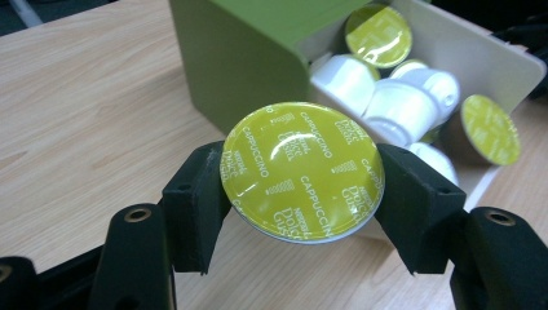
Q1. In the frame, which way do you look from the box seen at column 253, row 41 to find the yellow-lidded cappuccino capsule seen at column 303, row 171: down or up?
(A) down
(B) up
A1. (A)

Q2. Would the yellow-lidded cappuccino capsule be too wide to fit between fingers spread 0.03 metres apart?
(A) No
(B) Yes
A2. (B)

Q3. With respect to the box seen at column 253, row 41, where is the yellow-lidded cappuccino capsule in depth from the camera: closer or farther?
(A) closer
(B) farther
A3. (A)

